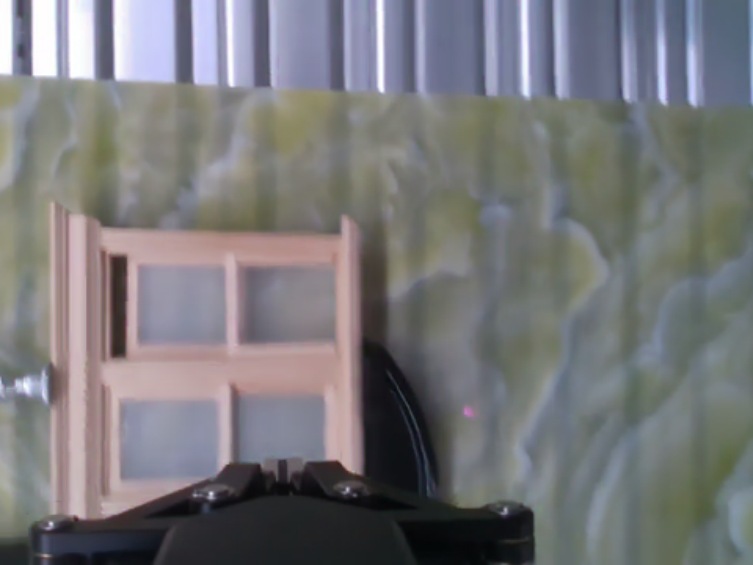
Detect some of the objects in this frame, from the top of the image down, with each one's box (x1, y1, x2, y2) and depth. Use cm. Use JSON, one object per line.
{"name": "wooden toy cabinet", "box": [50, 204, 364, 518], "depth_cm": 34.9}
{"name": "black curved plastic object", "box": [362, 341, 438, 498], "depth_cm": 35.4}

